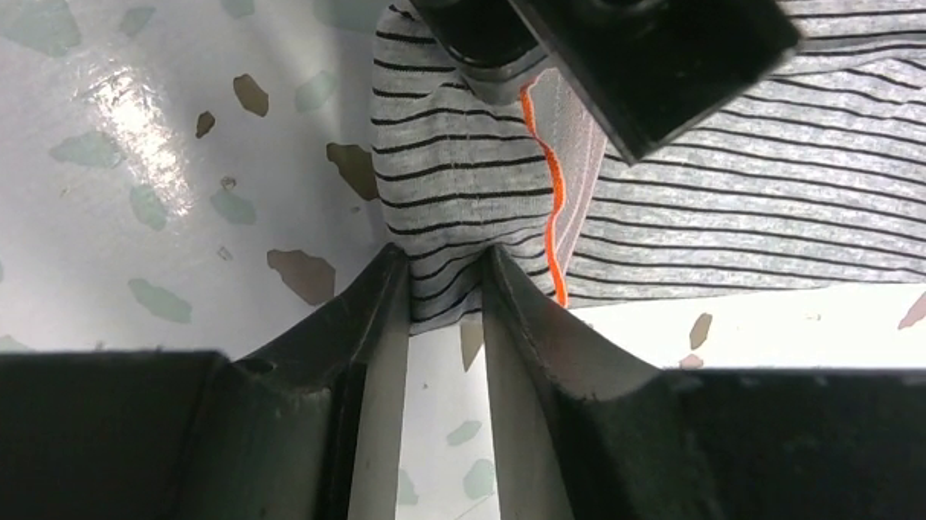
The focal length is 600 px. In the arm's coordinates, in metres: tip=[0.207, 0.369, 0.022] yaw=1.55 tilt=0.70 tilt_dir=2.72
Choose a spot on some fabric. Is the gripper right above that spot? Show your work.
Fabric: at (795, 189)
Where the gripper would land: (444, 255)
Error right in the image ≈ 0.113 m
Error up in the image ≈ 0.007 m
Image right, in the arm's axes = (cos(yaw), sin(yaw)) = (cos(1.55), sin(1.55)) = (0.021, 1.000)
Image up, in the arm's axes = (-sin(yaw), cos(yaw)) = (-1.000, 0.021)
Move = error right × image right + error up × image up = 0.113 × (0.021, 1.000) + 0.007 × (-1.000, 0.021) = (-0.005, 0.113) m
New position = tip + move = (0.207, 0.369) + (-0.005, 0.113) = (0.202, 0.482) m
Length of the move = √((-0.005)² + 0.113²) = 0.113 m
Lined up (within 0.02 m)? 0.113 ≥ 0.02, so no
